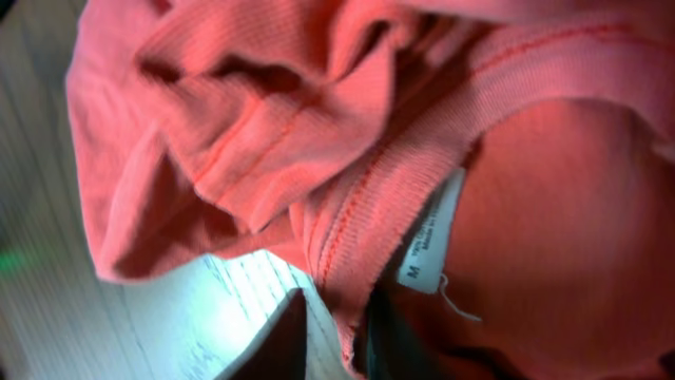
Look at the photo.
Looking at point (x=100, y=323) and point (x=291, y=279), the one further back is point (x=100, y=323).
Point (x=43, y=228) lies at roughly 222 millimeters from the camera.
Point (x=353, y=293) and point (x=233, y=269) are 117 millimeters apart.
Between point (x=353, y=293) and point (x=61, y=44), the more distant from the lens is point (x=61, y=44).
